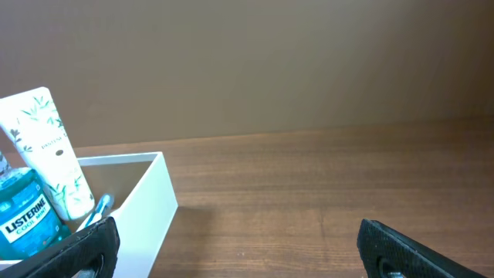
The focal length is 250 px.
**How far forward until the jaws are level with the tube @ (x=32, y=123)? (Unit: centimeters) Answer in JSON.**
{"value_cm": 21.9}

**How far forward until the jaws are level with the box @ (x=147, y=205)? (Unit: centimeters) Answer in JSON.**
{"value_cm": 17.1}

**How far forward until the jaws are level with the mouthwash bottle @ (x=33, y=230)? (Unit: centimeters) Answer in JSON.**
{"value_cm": 14.5}

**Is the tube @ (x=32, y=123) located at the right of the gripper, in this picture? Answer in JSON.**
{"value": false}

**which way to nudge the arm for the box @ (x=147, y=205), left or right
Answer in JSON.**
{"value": "left"}

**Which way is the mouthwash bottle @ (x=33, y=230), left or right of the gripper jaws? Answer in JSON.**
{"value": "left"}

